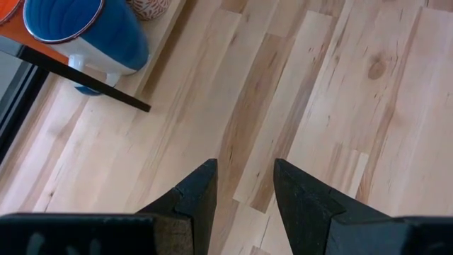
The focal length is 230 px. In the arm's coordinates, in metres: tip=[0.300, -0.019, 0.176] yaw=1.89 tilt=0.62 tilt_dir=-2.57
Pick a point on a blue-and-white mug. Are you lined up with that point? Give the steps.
Blue-and-white mug: at (90, 28)
Going straight down, the gripper lands at: (263, 181)
Error right in the image: about -0.140 m
Error up in the image: about 0.125 m
Image right, in the arm's axes = (cos(yaw), sin(yaw)) = (cos(1.89), sin(1.89)) = (-0.314, 0.949)
Image up, in the arm's axes = (-sin(yaw), cos(yaw)) = (-0.949, -0.314)
Move = error right * image right + error up * image up = -0.140 * (-0.314, 0.949) + 0.125 * (-0.949, -0.314) = (-0.075, -0.172) m
Goal = tip + move = (0.300, -0.019) + (-0.075, -0.172) = (0.225, -0.191) m
Length of the move = sqrt((-0.075)^2 + (-0.172)^2) = 0.188 m
Lined up (within 0.02 m)? 0.188 >= 0.02, so no
